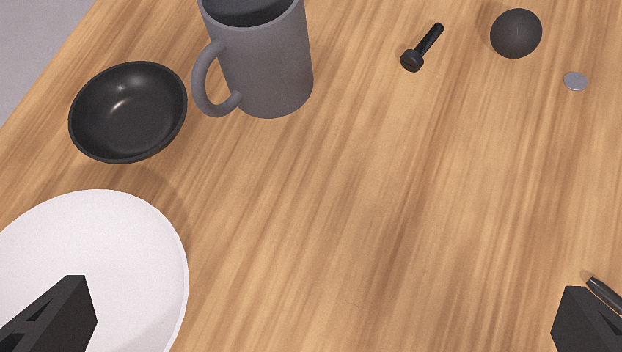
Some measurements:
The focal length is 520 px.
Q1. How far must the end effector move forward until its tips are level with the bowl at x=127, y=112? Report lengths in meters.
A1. 0.313 meters

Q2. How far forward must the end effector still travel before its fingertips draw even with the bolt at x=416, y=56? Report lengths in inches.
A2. 13.0 inches

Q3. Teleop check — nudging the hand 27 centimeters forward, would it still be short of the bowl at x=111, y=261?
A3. no

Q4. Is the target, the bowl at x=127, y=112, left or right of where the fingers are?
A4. left

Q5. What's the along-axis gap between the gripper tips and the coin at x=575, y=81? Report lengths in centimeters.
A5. 31.8 centimeters

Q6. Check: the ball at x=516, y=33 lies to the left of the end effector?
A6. no

